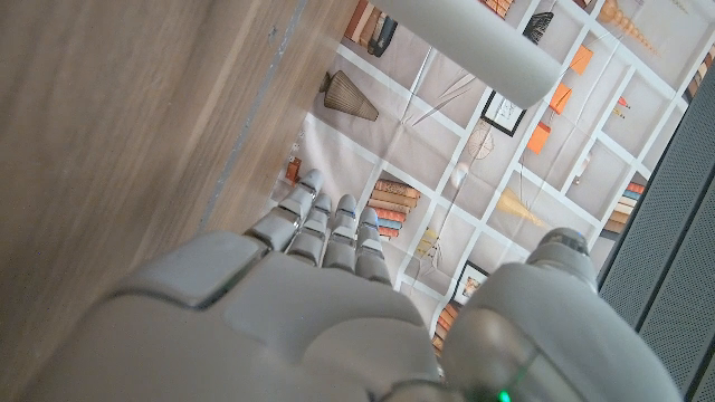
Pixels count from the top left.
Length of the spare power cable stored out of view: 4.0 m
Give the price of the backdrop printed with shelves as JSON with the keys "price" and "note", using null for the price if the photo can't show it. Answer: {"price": null, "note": "The price can't be told from the photo."}
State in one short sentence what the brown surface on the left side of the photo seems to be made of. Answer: It seems to be made of wood or a wood-look laminate.
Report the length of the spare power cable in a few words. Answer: 4.0 m
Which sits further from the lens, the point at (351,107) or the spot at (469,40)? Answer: The point at (351,107)
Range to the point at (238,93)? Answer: 0.22 m
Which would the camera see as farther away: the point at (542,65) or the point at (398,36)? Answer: The point at (398,36)
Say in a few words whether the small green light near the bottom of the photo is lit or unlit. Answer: It is lit.
